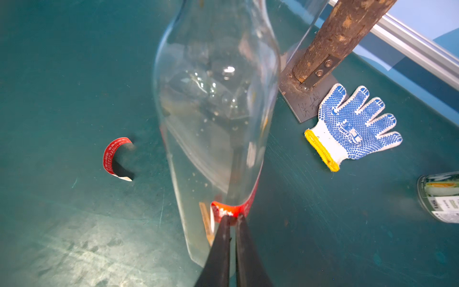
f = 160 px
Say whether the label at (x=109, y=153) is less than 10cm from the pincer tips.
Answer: No.
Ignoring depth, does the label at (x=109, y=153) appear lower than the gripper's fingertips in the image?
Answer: No.
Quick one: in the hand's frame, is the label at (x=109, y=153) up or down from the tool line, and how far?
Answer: Down by 2.7cm.
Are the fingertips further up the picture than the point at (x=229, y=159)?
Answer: No.
